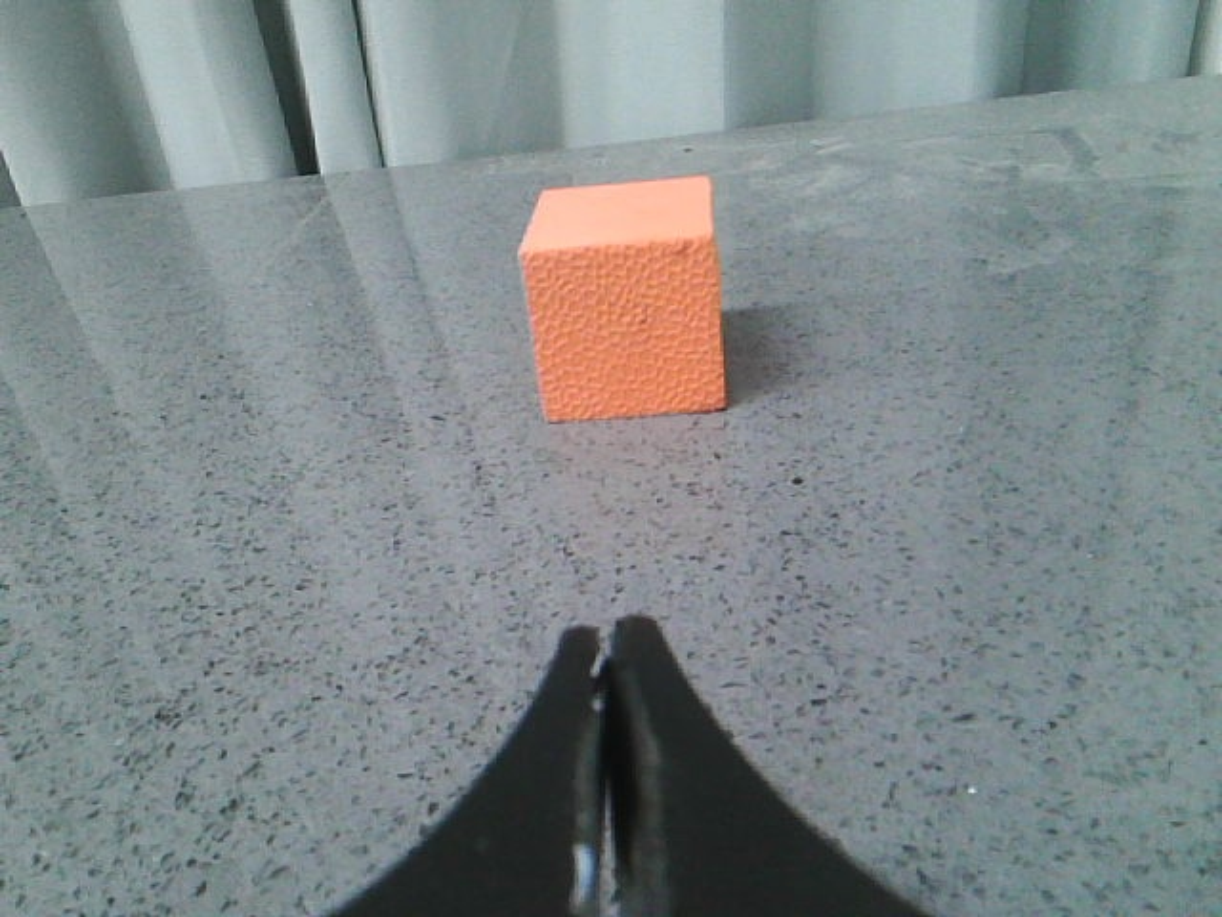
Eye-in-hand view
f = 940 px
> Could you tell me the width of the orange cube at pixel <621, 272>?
5.8 cm
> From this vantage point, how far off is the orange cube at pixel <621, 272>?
28.1 cm
